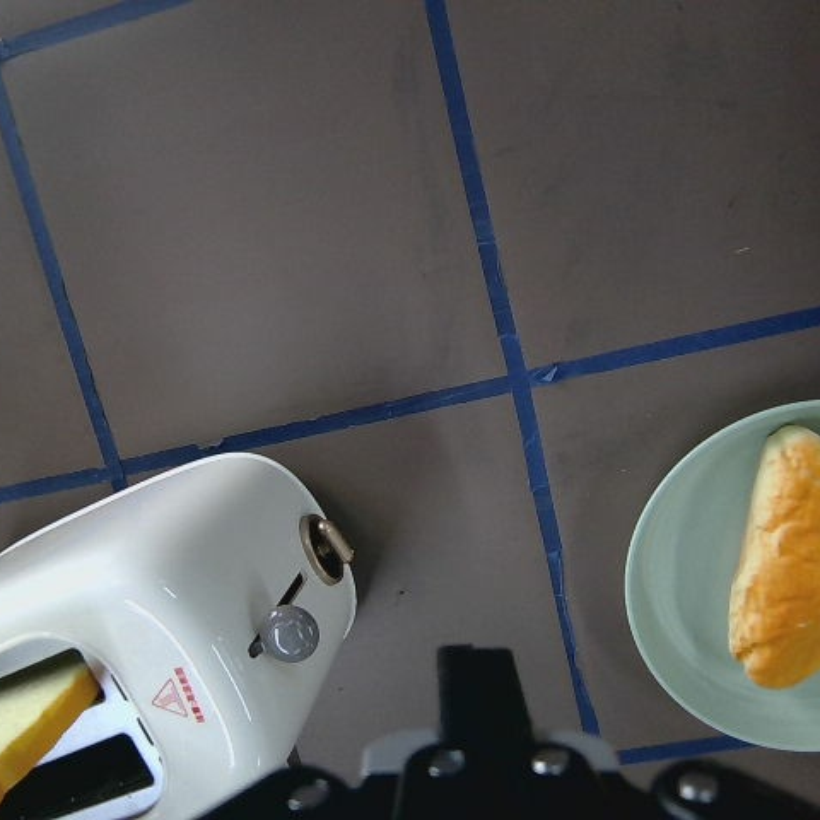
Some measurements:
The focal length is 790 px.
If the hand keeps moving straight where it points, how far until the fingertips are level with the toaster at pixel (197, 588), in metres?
Approximately 0.159 metres
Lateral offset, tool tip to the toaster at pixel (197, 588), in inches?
Left by 4.0 inches
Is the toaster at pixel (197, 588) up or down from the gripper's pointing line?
Down
